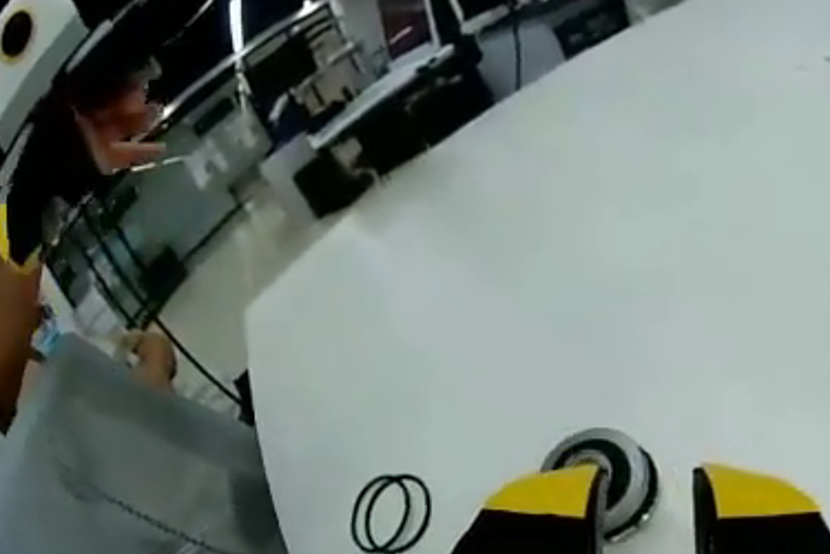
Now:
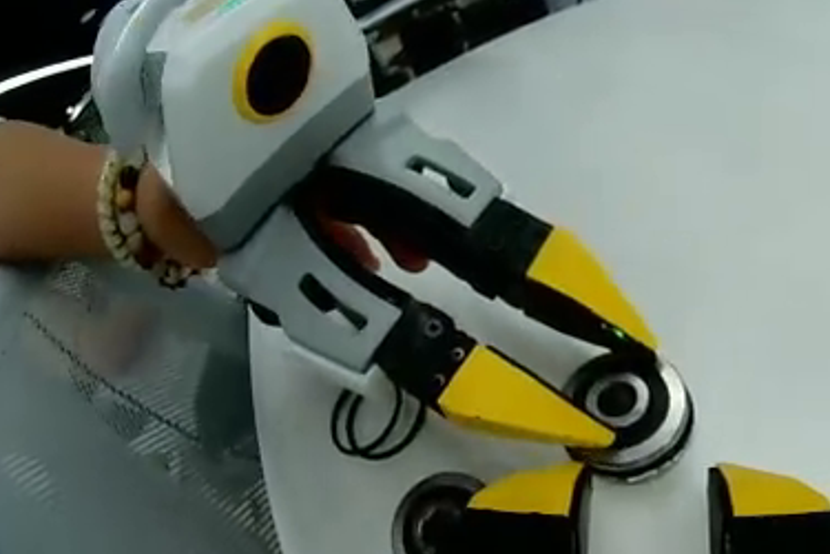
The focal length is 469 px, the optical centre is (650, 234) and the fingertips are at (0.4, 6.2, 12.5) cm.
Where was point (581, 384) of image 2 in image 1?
[558, 460]
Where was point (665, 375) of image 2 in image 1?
[622, 446]
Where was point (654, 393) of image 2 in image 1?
[620, 455]
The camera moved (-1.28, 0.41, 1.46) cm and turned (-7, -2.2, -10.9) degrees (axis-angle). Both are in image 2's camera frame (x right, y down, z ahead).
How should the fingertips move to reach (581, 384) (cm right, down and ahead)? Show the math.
Match in image 1: (558, 460)
Lens distortion: too large to triangulate
Depth by eye ≈ 14.1 cm
Right of the camera ≈ -2.2 cm
Down from the camera ≈ 4.7 cm
From the fingertips = (right, down, depth) - fingertips = (-2.2, 4.7, 14.1) - (0.4, 6.2, 12.5) = (-2.6, -1.5, 1.6) cm
Would closing now pinch that exact spot? no
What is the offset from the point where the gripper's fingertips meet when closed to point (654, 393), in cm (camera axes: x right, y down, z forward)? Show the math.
Match in image 1: (620, 455)
Lens distortion: too large to triangulate
Depth by eye ≈ 13.5 cm
Right of the camera = (x - centre x) × depth / focal length = (654 - 650) × 13.5 / 469 = 0.1 cm
Down from the camera = (y - centre y) × depth / focal length = (393 - 234) × 13.5 / 469 = 4.6 cm
From the fingertips = (right, down, depth) - fingertips = (0.1, 4.6, 13.5) - (0.4, 6.2, 12.5) = (-0.3, -1.6, 1.0) cm
Would closing now pinch that exact spot? maybe
